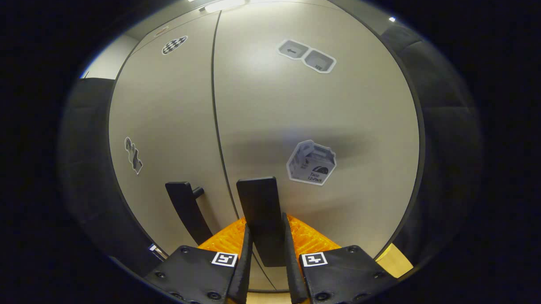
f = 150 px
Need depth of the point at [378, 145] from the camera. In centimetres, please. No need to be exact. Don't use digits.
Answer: Twelve centimetres
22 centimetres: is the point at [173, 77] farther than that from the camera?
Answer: Nope
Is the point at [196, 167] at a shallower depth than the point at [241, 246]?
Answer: Nope
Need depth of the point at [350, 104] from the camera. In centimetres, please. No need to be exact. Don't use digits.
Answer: Twelve centimetres
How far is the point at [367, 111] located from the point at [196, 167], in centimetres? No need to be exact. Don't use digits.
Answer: Nineteen centimetres
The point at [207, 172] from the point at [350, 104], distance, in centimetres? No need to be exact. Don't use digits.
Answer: Seventeen centimetres
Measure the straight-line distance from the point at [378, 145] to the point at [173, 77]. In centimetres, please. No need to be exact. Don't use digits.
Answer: Twenty-six centimetres
